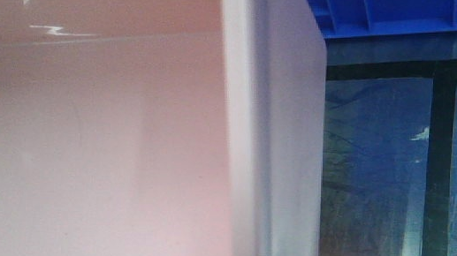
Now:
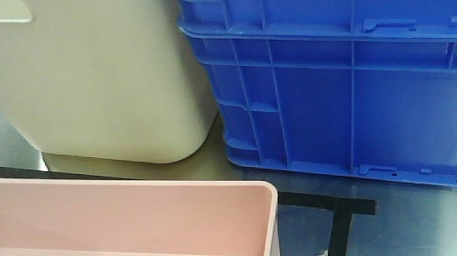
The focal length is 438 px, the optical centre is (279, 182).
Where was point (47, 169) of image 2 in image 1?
hidden
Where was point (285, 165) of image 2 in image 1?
[366, 29]
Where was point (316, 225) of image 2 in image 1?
[411, 98]
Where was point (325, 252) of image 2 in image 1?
[426, 129]
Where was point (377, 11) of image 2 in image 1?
out of view
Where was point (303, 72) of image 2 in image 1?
out of view
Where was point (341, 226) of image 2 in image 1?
[444, 95]
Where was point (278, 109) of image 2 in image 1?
out of view
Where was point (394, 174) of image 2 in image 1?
out of view
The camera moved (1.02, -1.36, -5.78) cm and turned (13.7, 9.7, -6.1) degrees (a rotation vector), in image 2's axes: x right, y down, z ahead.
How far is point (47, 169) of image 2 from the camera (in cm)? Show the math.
Same point in image 1: hidden, so can't triangulate
Depth by eye: about 51.6 cm
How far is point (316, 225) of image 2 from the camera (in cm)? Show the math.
Same point in image 1: (411, 98)
Lens distortion: small
Without the rotation = (411, 98) rotated by (-13.7, -9.7, 6.1) degrees = (334, 215)
Disparity in x = 334 - 316 = 18 px
Pixels from centre = 334 - 279 = 55 px
Depth = (focal length * move right - pixels from centre * move ahead) / disparity = (438 * 1.02 - 55 * (-5.78)) / 18 = (446.76 - (-317.9)) / 18 = 764.66 / 18 = 42.5 cm
